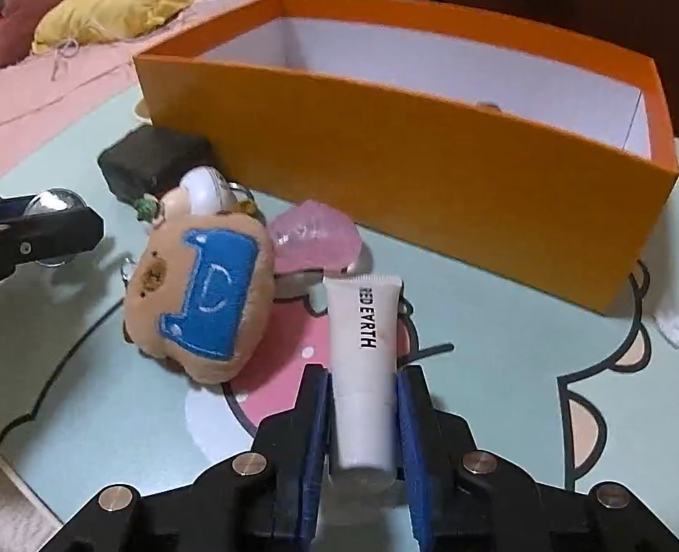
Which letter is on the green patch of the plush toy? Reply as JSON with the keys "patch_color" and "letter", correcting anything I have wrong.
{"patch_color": "blue", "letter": "D"}
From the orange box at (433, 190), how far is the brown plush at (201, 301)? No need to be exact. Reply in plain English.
The real-world distance between the orange box at (433, 190) and the brown plush at (201, 301) is approximately 0.09 meters.
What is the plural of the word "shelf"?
The plural of "shelf" is "shelves".
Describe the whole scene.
A black gripper is at a white tube on a pale green surface printed with a cartoon design. Nearby are a tan plush toy, a translucent pink object and a dark block, with an open orange box behind them. Pink fabric and a yellow cushion can be seen at the upper left.
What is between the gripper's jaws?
A white tube with RED EARTH printed on it is between the jaws.
